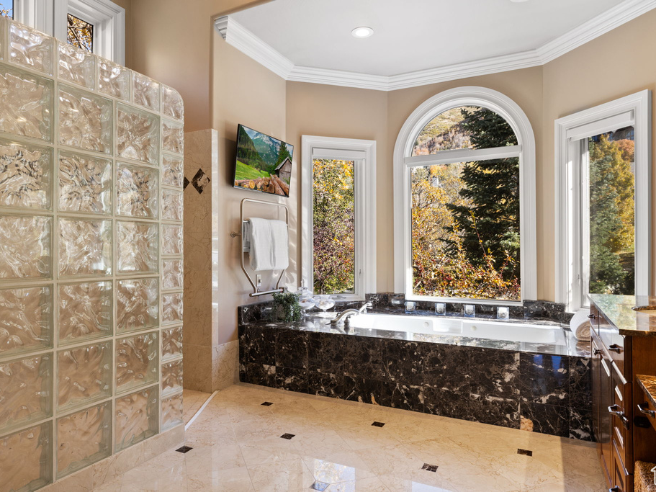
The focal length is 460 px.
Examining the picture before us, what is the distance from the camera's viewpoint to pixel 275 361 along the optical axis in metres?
3.31

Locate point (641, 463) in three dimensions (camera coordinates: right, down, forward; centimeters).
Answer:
(98, 68, 146)

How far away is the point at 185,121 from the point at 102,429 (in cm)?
222

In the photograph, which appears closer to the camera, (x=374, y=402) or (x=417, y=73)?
(x=374, y=402)

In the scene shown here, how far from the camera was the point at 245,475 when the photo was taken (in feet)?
6.97

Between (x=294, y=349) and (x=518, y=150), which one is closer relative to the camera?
(x=294, y=349)

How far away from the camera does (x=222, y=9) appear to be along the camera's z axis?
10.4ft

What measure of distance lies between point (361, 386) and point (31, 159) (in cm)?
226

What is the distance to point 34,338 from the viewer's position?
1.74 metres

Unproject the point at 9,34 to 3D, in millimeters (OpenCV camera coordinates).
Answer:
(-1176, -779, 1650)

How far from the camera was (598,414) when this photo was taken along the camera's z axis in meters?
2.21

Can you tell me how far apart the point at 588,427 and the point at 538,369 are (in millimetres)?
370

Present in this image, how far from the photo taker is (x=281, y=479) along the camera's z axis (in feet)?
6.86

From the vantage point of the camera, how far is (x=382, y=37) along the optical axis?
3.57 m

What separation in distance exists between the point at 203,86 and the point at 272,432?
7.91 ft

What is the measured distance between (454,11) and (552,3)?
626mm

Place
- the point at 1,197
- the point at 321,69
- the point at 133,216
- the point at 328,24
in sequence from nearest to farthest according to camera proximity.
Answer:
the point at 1,197 < the point at 133,216 < the point at 328,24 < the point at 321,69

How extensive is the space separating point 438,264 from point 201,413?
2.46 metres

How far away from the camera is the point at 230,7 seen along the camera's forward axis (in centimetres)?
312

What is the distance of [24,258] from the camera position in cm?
171

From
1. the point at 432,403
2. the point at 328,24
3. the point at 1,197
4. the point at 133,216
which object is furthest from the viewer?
the point at 328,24

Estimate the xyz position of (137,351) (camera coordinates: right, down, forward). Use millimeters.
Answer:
(-929, 514, 2201)

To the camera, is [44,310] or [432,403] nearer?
[44,310]
